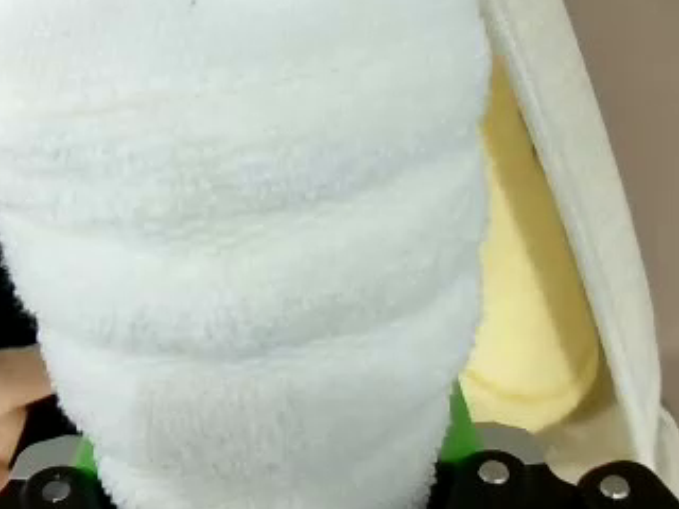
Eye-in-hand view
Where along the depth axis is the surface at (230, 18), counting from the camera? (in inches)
around 2.7 in
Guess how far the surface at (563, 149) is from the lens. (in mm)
around 232 mm
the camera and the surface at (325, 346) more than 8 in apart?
no
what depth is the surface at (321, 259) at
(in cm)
around 8.2 cm
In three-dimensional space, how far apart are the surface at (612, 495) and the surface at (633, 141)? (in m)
around 0.255 m
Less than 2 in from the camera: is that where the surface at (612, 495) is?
no
